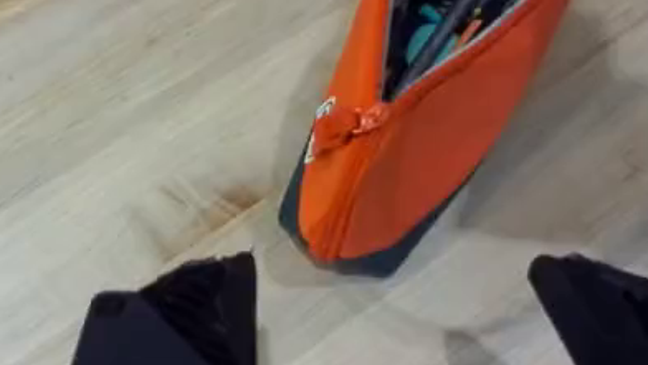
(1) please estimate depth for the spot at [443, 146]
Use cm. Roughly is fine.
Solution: 33 cm
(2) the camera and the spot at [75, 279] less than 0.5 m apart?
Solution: yes
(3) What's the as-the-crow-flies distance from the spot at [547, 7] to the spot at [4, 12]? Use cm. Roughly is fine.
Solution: 36 cm
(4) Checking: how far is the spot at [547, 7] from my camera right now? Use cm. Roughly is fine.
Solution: 35 cm
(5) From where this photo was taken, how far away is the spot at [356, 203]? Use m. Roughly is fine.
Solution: 0.30 m
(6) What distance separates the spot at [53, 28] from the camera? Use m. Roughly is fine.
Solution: 0.42 m
